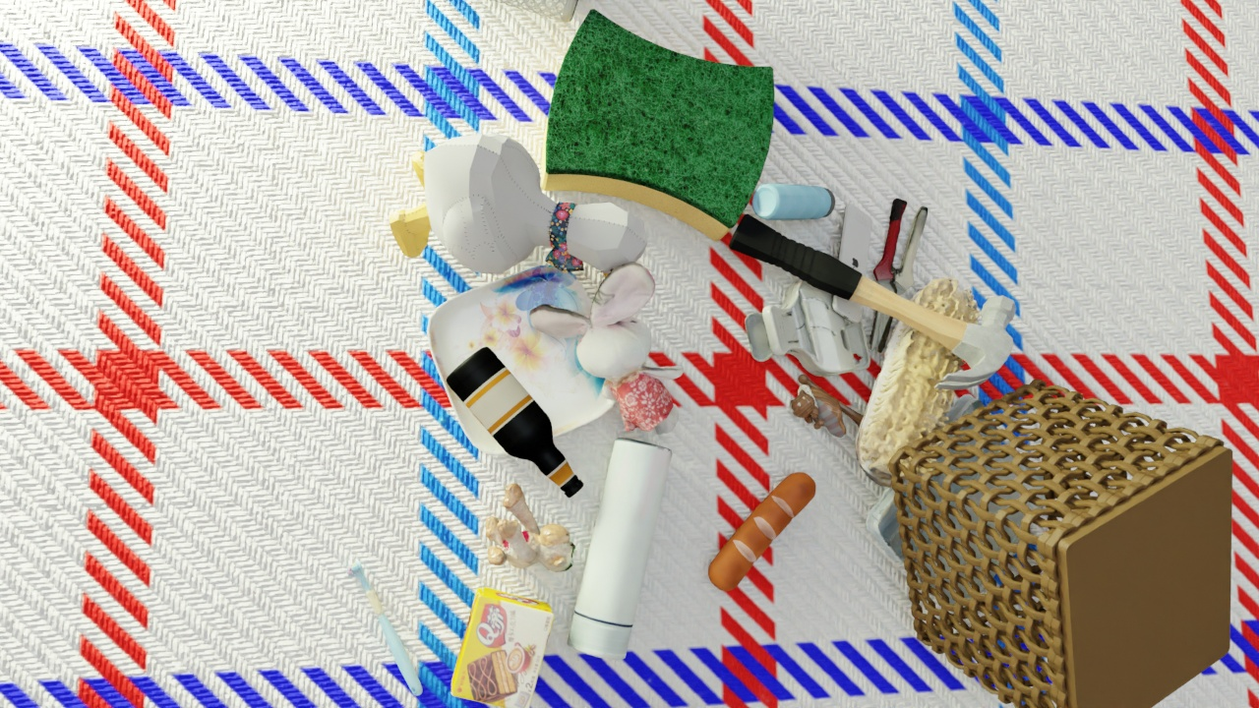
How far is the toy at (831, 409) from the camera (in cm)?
104.9
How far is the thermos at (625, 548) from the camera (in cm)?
97.7
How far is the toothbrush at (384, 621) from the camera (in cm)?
95.2
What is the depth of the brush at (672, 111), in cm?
103.8
